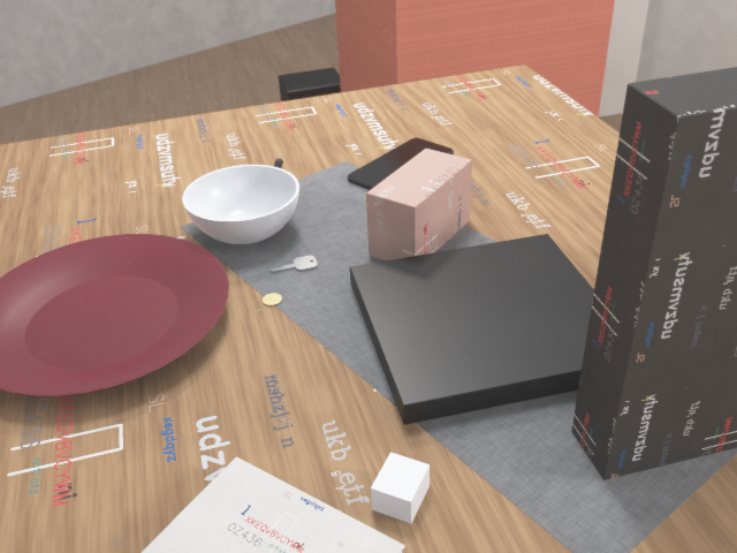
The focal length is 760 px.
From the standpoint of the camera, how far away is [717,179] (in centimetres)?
45.2

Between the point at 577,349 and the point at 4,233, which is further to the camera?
the point at 4,233

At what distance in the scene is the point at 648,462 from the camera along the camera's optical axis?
0.59m

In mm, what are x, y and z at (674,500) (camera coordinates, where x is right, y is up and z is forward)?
(230, -168, 576)

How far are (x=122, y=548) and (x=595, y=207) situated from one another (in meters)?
0.66

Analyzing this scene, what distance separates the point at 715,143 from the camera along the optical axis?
0.44m

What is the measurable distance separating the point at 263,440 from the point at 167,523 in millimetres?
104

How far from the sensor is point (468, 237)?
0.89 meters

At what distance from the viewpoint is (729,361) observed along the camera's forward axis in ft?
1.80

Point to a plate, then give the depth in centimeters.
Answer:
[93, 315], 78.7 centimeters

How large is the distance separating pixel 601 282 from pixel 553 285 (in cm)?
22.6

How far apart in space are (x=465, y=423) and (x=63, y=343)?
403mm

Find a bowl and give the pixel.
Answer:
(242, 202)

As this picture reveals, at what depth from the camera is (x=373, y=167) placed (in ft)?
3.36

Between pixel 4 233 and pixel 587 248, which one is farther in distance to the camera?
pixel 4 233

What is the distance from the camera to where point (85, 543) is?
1.850ft

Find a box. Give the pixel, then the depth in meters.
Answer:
(716, 266), 0.493 meters

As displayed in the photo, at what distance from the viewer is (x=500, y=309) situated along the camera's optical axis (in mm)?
735

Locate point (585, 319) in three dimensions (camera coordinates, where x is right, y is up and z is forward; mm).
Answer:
(204, -40, 717)

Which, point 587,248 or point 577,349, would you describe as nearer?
point 577,349
